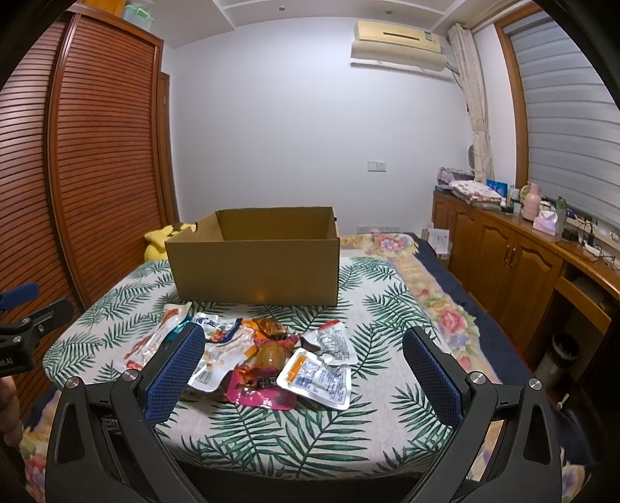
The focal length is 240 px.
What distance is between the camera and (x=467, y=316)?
2.305 ft

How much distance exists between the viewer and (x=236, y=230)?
0.607 meters

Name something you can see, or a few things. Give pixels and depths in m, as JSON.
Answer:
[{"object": "pink wrapper", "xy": [258, 391], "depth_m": 0.243}]

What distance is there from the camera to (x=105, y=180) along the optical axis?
28.75 inches

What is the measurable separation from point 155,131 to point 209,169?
3.426ft

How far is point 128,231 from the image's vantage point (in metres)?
0.920

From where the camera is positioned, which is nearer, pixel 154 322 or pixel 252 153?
pixel 154 322

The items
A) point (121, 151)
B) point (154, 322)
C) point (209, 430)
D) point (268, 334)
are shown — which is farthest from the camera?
point (121, 151)

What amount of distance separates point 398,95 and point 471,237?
1.411 meters

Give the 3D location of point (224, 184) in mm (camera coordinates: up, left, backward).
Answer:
(691, 755, -2121)

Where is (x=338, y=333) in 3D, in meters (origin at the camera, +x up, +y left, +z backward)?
(-0.107, -0.049, -0.320)

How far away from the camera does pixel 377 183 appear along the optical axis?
2.059m

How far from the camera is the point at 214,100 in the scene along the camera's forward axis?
178.0 cm

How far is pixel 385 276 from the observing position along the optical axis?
0.493 m

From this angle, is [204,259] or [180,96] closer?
[204,259]

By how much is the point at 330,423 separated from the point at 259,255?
0.261 m

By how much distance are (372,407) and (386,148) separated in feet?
7.098

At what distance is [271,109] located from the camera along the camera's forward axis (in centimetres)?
182.6
